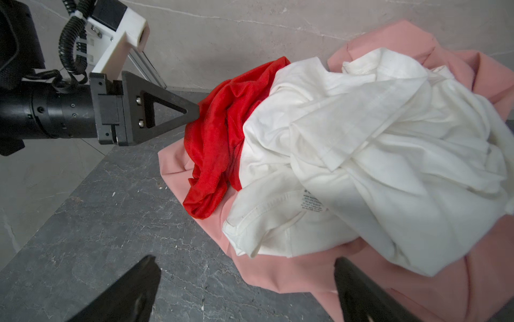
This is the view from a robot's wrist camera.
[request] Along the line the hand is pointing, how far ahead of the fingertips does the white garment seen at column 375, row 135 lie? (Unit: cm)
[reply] 8.6 cm
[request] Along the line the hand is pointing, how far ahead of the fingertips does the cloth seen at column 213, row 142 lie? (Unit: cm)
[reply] 15.1 cm
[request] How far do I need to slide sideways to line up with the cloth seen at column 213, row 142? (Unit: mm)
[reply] left by 39 mm
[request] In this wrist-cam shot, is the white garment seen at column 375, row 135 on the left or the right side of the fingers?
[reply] right
